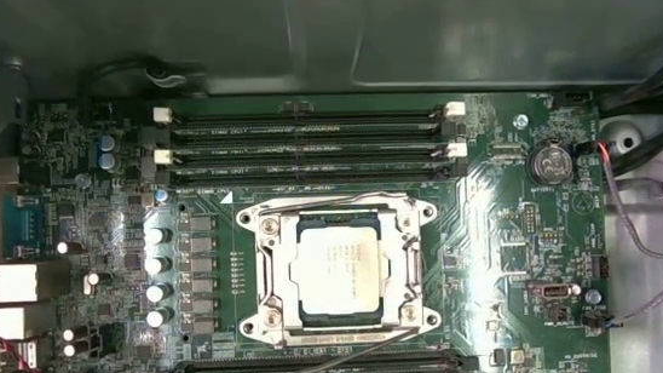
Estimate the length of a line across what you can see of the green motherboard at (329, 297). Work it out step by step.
Physical size ≈ 28.5 cm
Endpoints: (58, 305), (605, 289)
Size in the image = √((605 - 58)² + (305 - 289)²) = 547 px
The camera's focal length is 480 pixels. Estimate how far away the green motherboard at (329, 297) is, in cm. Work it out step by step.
Depth = focal length × physical size / size in the image = 480 × 28.5 / 547 = 25.0 cm
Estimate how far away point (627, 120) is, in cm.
27.6
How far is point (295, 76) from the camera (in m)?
0.234
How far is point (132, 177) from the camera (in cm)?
24.3
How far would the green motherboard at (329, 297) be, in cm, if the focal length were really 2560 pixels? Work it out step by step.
Depth = focal length × physical size / size in the image = 2560 × 28.5 / 547 = 133.4 cm
